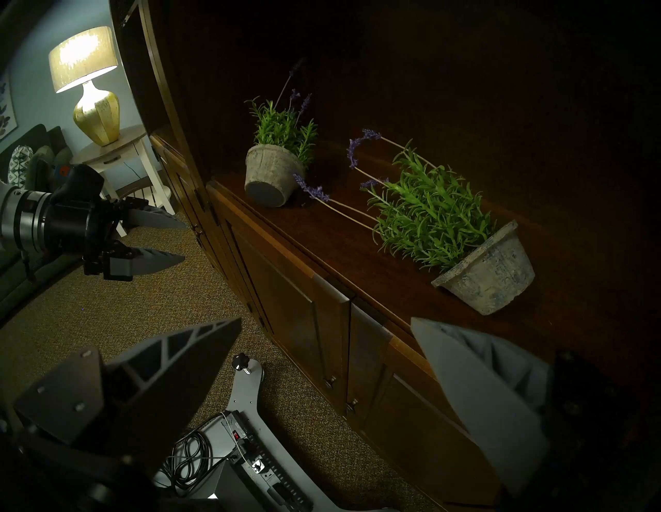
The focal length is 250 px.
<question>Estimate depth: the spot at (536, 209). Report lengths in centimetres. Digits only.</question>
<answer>33.5</answer>
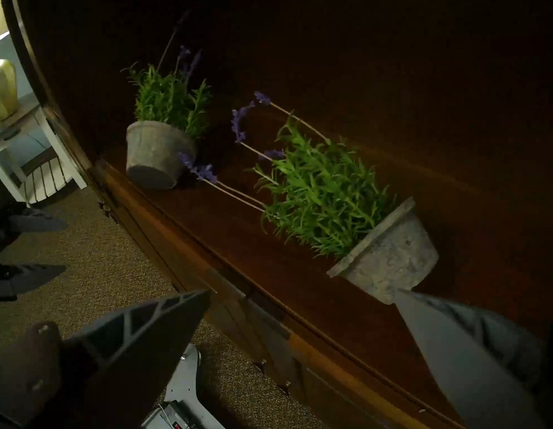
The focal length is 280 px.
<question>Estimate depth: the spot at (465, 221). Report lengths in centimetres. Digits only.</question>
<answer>30.0</answer>
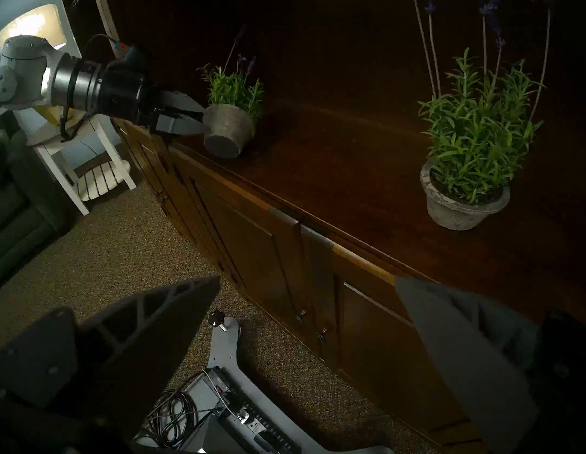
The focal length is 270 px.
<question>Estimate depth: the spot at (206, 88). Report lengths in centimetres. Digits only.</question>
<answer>59.6</answer>
